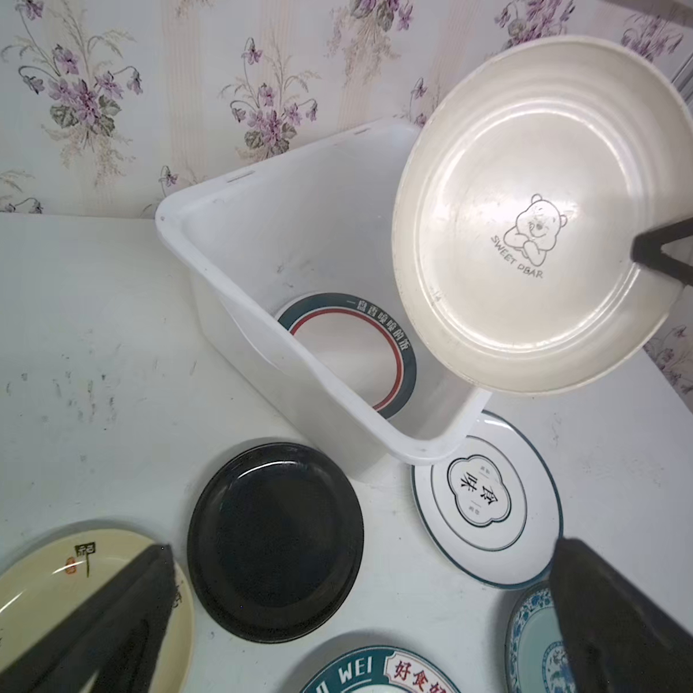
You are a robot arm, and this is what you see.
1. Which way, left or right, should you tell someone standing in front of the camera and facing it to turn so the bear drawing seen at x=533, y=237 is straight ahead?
Left
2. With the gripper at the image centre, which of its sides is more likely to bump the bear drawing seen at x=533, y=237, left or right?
Right
